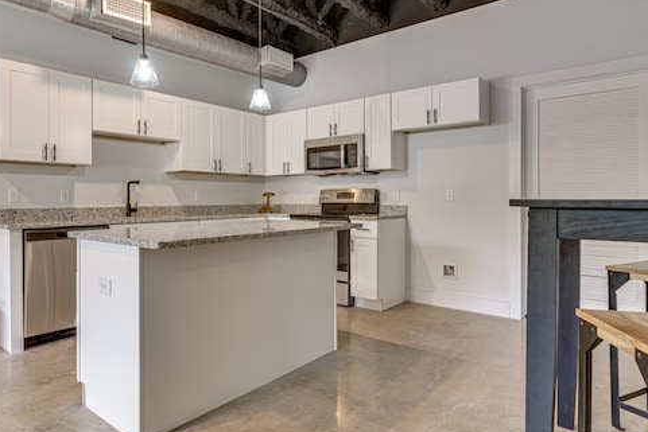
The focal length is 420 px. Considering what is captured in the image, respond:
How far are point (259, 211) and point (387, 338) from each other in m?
2.77

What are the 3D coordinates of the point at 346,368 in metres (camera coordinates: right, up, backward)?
(0.14, -0.99, -2.83)

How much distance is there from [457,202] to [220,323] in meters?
2.92

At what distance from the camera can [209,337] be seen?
222cm

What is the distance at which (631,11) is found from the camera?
11.5ft

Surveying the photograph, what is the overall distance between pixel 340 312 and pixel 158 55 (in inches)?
134

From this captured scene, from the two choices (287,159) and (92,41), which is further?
(287,159)

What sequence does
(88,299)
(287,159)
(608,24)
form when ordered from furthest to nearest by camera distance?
(287,159), (608,24), (88,299)

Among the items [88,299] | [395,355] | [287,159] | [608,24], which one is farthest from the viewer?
[287,159]

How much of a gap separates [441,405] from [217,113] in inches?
149

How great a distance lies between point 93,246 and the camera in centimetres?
215

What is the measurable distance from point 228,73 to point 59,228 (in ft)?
9.92

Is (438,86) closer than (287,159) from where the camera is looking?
Yes

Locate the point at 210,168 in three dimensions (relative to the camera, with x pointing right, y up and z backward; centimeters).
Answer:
(-131, 54, -477)

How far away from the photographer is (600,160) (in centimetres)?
374

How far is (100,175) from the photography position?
4.06 meters

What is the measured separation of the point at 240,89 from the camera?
5.52 metres

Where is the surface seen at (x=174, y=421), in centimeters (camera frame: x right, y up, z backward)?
(-73, -100, -205)

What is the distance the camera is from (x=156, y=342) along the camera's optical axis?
197 centimetres

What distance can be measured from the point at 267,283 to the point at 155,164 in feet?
8.82

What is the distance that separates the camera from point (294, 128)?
5177 millimetres

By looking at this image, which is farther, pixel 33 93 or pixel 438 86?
pixel 438 86

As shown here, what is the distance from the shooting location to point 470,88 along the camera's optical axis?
12.9 feet
